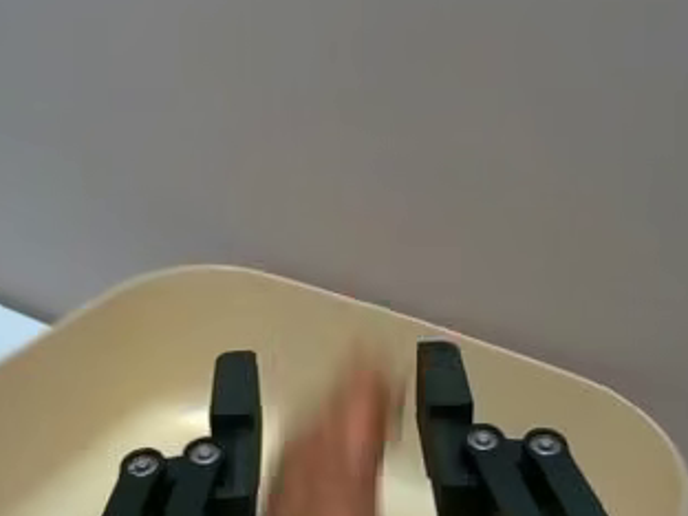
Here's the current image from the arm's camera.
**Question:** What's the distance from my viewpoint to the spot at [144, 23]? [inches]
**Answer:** 15.1 in

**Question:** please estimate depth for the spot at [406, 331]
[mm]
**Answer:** 373 mm

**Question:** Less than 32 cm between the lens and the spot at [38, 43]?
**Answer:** no

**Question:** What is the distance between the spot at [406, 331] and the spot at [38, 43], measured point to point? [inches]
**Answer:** 8.9 in

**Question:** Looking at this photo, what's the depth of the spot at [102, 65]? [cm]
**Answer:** 40.3 cm

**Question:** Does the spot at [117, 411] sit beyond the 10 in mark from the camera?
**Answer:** yes

